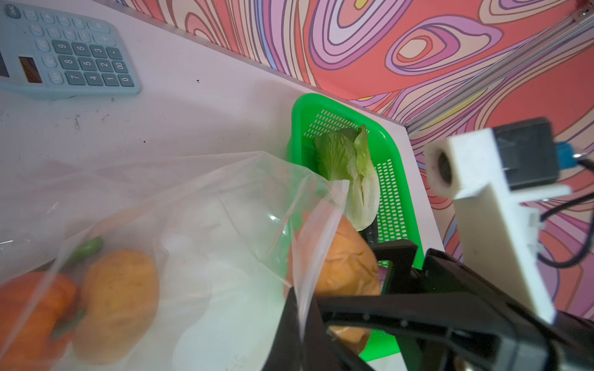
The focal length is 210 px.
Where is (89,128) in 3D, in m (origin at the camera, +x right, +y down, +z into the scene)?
(-0.268, -0.064, 0.266)

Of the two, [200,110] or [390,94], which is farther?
[390,94]

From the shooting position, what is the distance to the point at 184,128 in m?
0.329

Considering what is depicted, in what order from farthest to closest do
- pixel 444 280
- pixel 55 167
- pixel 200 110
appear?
pixel 200 110
pixel 55 167
pixel 444 280

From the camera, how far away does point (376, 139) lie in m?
0.460

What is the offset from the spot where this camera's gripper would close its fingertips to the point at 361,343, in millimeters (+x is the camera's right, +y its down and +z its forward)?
(32, 25, 11)

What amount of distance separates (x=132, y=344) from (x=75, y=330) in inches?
1.87

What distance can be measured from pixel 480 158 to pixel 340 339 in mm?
105

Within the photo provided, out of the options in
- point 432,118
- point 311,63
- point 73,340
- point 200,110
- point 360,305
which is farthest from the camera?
point 432,118

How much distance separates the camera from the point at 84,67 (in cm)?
26.8

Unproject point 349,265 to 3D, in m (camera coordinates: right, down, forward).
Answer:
(0.026, 0.041, 0.109)

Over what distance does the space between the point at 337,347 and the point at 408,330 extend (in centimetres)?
3.3

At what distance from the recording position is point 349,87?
0.598m

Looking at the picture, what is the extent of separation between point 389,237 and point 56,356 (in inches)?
18.04

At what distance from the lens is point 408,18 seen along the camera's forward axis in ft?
1.479

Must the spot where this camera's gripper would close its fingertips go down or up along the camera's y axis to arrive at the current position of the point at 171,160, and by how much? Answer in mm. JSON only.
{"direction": "up", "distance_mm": 80}

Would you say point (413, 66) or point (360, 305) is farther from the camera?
point (413, 66)

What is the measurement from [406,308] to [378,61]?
58.5 cm

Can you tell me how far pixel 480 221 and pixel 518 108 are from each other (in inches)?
26.72

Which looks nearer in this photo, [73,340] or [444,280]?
[444,280]

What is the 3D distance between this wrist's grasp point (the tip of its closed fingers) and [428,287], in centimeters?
9.6

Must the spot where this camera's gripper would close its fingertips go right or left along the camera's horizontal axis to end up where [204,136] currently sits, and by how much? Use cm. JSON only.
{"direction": "left", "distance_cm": 15.5}

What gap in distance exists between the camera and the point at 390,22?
0.453 meters

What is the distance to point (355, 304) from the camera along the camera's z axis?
91mm

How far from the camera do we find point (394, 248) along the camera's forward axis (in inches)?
6.23

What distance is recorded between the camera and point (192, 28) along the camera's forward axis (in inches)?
16.29

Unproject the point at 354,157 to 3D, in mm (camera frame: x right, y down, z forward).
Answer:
(96, -41, 360)
